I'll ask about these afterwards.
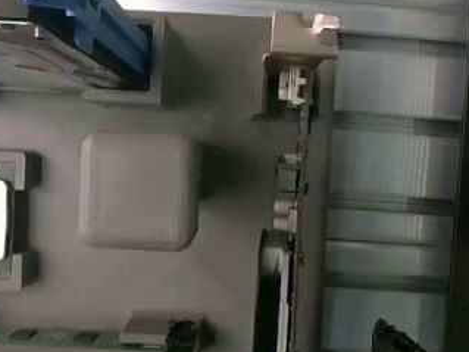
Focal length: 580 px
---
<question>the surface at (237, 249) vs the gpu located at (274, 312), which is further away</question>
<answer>My answer is the surface at (237, 249).</answer>
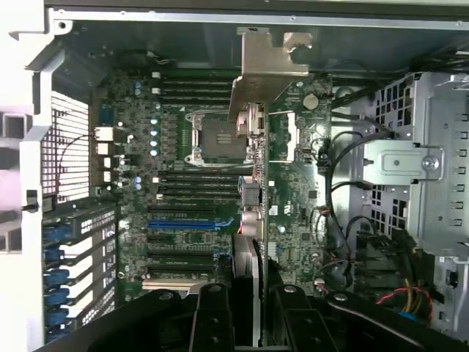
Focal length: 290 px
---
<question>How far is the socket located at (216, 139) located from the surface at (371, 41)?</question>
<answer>My estimate is 20.5 centimeters.</answer>
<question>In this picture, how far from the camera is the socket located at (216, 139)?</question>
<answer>38.3 centimeters from the camera.</answer>
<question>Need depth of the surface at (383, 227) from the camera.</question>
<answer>About 36.7 centimeters.</answer>
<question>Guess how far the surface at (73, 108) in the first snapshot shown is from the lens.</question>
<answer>28.0 centimeters.</answer>
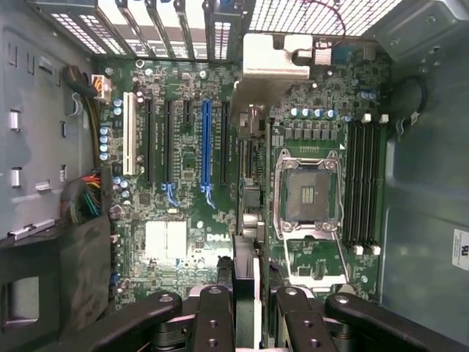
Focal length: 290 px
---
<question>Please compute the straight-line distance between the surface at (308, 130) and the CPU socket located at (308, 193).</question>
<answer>roughly 7.1 centimeters</answer>
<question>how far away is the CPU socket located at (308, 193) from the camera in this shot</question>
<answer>32.8 centimeters from the camera.</answer>
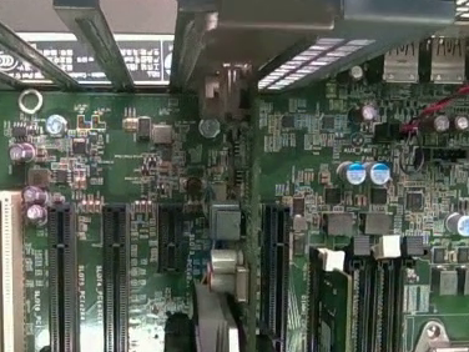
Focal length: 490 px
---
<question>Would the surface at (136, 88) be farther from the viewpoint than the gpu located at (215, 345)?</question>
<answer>Yes.</answer>
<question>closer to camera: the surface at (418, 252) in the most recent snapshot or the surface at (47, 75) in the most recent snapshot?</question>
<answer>The nearer one is the surface at (47, 75) in the most recent snapshot.</answer>
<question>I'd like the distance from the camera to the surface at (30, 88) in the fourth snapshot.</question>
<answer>About 17.7 centimeters from the camera.</answer>
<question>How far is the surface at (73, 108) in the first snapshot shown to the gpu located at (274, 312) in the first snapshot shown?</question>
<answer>14.1 centimeters</answer>
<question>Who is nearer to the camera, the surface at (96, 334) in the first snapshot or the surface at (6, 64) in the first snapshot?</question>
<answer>The surface at (6, 64) in the first snapshot is nearer the lens.</answer>
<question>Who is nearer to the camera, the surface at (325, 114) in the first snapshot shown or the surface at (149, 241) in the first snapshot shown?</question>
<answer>The surface at (149, 241) in the first snapshot shown, by the look of it.</answer>
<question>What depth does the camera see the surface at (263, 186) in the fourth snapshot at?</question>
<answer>Maybe 19.4 centimeters.</answer>
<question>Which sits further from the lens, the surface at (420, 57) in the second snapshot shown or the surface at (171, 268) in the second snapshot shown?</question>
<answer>It would be the surface at (171, 268) in the second snapshot shown.</answer>
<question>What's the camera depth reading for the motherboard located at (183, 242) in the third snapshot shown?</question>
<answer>Estimated at 32.0 centimeters.</answer>
